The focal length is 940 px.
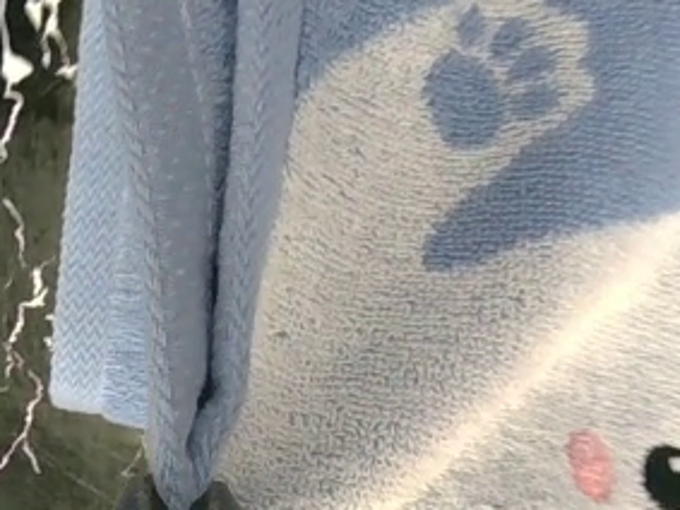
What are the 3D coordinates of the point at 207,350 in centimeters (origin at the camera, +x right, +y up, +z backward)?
(-2.0, -1.4, -14.1)

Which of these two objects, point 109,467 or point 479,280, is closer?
point 479,280

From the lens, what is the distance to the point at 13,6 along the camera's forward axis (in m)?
0.237

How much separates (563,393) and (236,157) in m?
0.103

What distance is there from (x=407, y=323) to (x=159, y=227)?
8.2cm

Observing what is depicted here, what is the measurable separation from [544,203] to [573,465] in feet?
0.192

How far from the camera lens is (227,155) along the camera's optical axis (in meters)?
0.147

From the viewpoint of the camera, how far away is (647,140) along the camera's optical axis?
0.201 m

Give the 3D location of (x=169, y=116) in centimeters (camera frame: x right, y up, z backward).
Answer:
(-2.5, 2.0, -13.6)

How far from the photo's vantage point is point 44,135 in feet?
0.804

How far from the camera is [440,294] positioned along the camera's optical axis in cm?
20.4

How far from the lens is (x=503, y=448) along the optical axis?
0.690 feet

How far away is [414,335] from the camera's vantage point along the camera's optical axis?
0.203 meters

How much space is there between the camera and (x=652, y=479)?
215mm

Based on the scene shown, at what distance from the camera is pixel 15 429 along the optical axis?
0.273m

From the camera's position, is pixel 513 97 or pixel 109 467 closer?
pixel 513 97

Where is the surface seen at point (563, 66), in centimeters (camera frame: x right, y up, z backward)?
(4.3, 3.6, -19.9)

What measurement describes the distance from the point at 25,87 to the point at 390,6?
10.2 cm

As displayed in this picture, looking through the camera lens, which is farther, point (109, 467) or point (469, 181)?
point (109, 467)

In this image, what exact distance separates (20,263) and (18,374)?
0.035 m

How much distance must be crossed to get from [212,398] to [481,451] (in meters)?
0.087
